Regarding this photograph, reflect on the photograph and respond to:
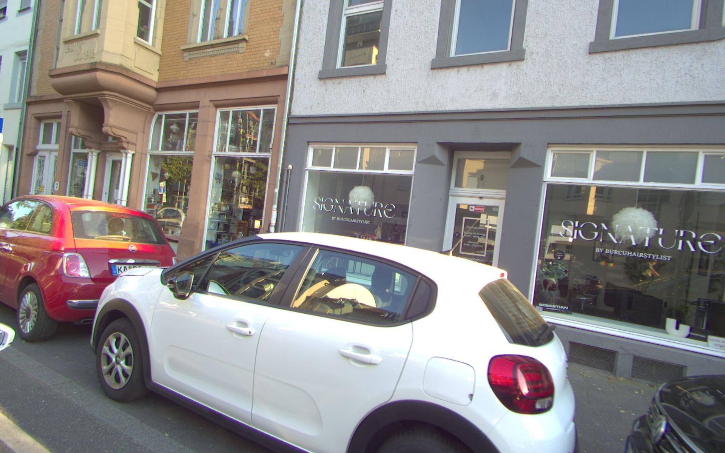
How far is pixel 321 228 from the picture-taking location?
28.1ft

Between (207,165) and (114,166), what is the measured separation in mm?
4139

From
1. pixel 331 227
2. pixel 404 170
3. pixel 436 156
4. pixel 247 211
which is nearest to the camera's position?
pixel 436 156

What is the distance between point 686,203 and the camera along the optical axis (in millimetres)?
8221

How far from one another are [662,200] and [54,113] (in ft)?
57.8

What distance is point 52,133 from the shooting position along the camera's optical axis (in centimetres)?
1277

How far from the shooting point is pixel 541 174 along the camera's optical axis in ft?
18.1

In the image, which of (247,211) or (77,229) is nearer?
(77,229)

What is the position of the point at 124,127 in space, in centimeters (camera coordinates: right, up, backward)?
(-620, 272, -963)

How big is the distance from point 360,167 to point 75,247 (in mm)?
4529

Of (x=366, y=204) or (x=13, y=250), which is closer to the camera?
(x=13, y=250)

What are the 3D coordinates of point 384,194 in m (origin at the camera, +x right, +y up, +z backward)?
(0.62, 1.24, -11.39)

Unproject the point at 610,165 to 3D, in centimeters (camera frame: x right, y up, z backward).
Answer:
(347, 96, -525)

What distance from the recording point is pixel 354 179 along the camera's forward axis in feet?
31.9

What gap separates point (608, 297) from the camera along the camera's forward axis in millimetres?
9594

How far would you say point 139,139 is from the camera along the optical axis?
9.95 m

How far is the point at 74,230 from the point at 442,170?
5.14 m

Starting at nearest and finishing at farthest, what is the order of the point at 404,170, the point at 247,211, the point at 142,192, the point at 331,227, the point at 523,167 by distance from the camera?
1. the point at 523,167
2. the point at 404,170
3. the point at 331,227
4. the point at 142,192
5. the point at 247,211

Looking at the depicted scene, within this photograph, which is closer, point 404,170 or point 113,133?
point 404,170

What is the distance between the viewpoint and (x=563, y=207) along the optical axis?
10112 millimetres

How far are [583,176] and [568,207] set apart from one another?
17.1 ft

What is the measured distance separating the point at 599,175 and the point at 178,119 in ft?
31.6

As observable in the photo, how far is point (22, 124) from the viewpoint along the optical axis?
516 inches
